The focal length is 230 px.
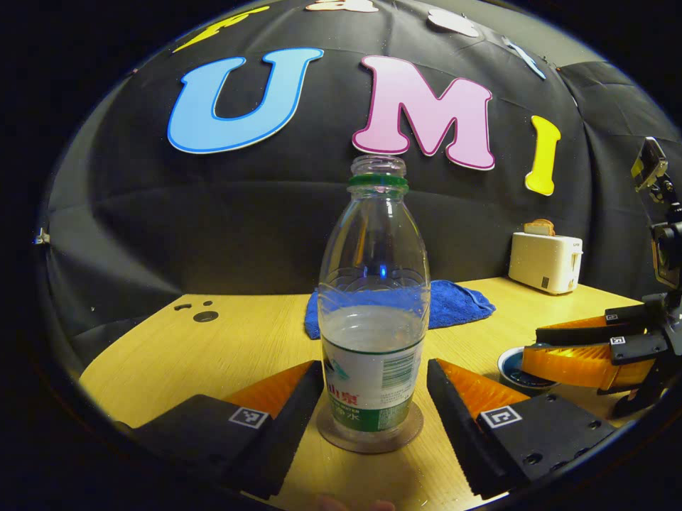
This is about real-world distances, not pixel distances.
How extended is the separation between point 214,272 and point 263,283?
0.402ft

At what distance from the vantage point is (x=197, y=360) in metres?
0.251

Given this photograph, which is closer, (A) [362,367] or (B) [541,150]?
(A) [362,367]

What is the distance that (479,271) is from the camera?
555 millimetres

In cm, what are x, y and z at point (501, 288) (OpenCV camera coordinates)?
(41.2, 9.7, 48.5)

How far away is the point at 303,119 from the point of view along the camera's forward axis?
1.166 feet

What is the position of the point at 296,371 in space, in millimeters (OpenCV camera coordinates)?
(-31, 83, 129)

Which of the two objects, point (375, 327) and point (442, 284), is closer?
point (375, 327)

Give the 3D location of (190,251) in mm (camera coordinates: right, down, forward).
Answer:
(-347, -12, 445)

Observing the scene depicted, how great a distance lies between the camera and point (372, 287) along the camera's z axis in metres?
0.103

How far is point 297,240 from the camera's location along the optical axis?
1.516ft

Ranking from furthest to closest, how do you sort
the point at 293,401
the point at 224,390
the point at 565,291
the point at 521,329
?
the point at 565,291
the point at 521,329
the point at 224,390
the point at 293,401

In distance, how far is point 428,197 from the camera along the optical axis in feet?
1.493

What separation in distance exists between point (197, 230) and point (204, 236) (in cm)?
2.4

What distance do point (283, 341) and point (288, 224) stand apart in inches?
9.76

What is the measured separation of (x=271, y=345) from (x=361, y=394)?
0.244 m

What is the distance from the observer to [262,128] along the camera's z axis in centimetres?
34.4

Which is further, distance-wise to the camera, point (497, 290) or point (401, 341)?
point (497, 290)

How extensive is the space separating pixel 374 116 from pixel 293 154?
175 millimetres

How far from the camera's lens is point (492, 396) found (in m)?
0.074

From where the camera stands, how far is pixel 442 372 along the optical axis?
4.47 inches

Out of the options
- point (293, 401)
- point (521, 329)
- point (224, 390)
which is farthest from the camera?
point (521, 329)

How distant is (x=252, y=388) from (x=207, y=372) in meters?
0.204
